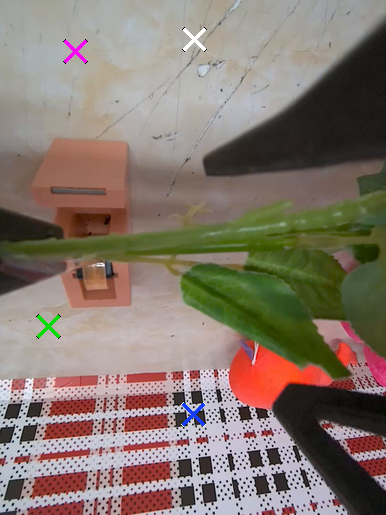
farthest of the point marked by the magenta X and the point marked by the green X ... point marked by the green X
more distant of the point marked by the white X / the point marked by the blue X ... point marked by the blue X
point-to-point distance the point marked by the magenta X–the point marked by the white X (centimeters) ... 6.1
